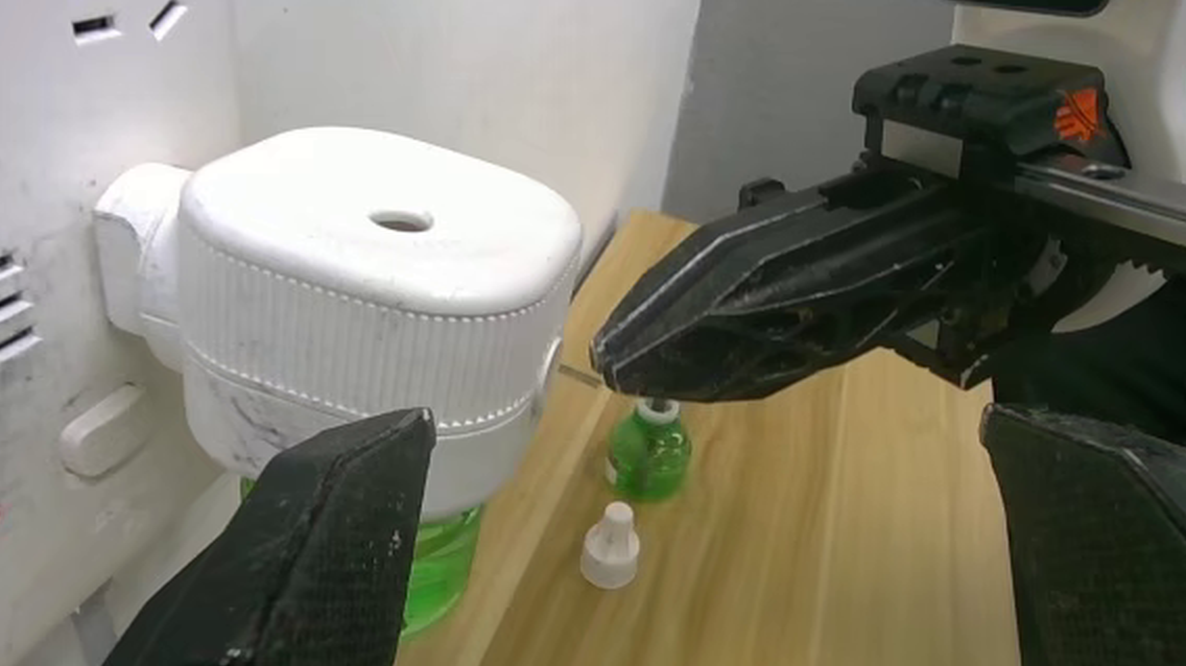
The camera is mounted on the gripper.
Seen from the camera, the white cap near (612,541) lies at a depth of 349 mm.
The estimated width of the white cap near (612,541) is 23 mm.
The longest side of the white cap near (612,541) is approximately 36 mm.
